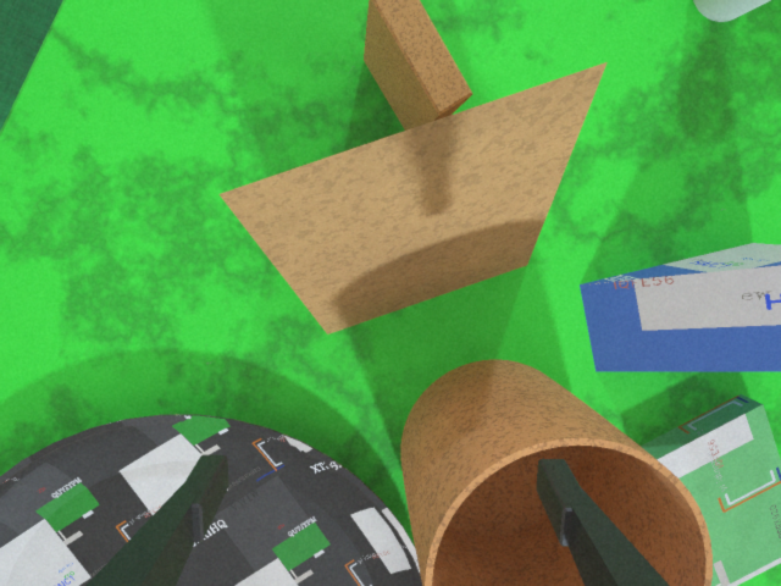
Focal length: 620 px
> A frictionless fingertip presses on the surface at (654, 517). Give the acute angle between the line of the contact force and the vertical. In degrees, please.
Roughly 90 deg
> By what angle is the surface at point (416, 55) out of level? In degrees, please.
Roughly 1 deg
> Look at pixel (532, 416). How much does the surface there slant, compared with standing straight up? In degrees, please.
Roughly 0 deg
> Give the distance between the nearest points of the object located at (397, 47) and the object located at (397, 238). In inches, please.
Roughly 0.2 inches
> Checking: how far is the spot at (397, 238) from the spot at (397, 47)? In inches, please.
Roughly 2.3 inches
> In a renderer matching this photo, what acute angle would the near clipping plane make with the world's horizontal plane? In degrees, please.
Roughly 8 deg
